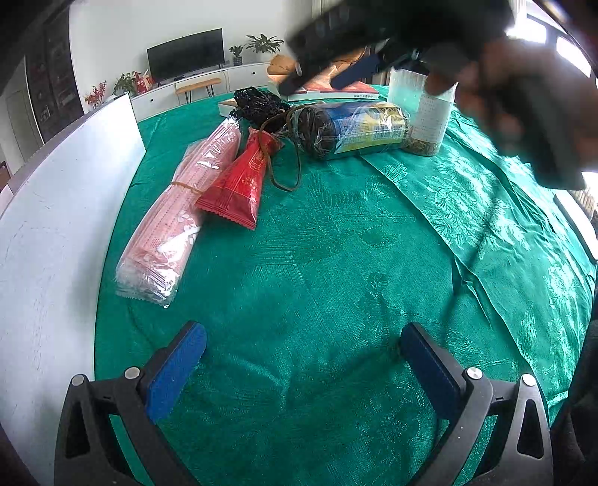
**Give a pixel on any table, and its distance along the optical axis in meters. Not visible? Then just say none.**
column 336, row 262, 0.138 m

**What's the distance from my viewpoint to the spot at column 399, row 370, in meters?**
~0.098 m

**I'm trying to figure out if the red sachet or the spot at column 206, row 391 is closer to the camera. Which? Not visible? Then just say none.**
the spot at column 206, row 391

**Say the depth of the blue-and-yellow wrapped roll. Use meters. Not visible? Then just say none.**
~0.176 m

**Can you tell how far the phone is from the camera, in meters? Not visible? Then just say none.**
none

